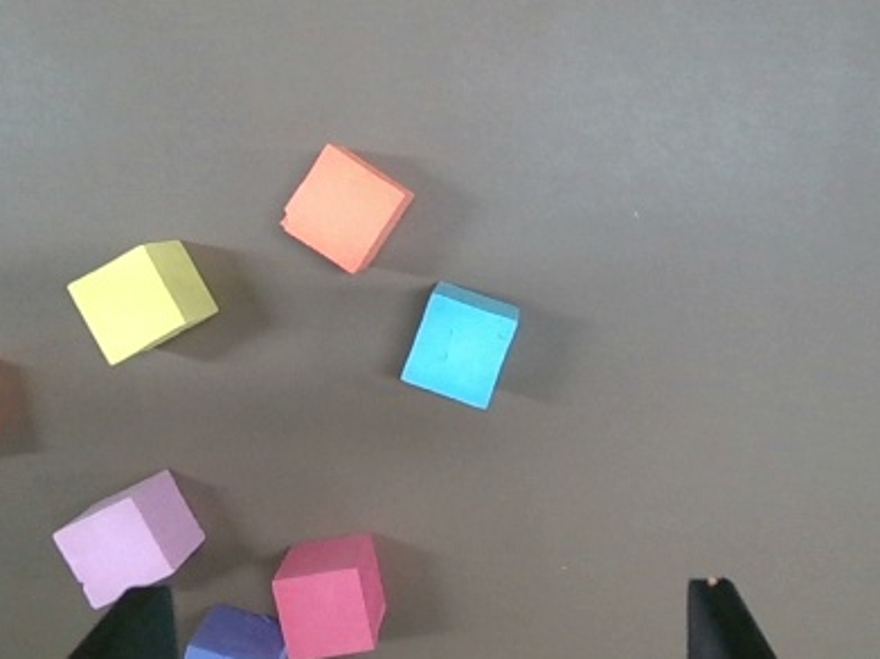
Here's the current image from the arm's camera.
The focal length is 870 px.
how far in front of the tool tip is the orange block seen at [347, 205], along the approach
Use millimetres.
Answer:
About 397 millimetres
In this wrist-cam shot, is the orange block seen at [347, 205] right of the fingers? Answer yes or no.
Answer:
No
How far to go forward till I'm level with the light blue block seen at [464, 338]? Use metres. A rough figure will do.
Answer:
About 0.39 metres
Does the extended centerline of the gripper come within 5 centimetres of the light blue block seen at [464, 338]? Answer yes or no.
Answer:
Yes
